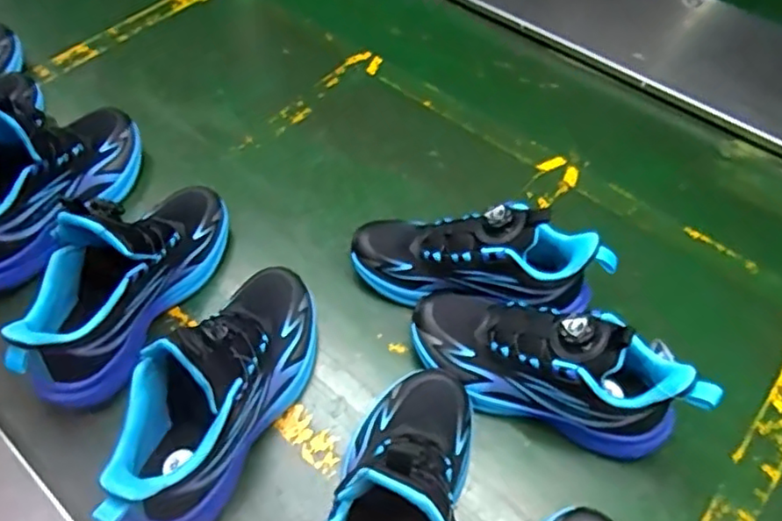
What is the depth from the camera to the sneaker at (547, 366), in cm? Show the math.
Edges: (419, 302), (710, 409)
True size across the view ~ 26.4 cm
Size in the image = sqrt((710 - 419)**2 + (409 - 302)**2) = 310 px
Focal length ~ 630 px
Distance from the camera = focal length * true size / size in the image = 630 * 26.4 / 310 = 53.7 cm
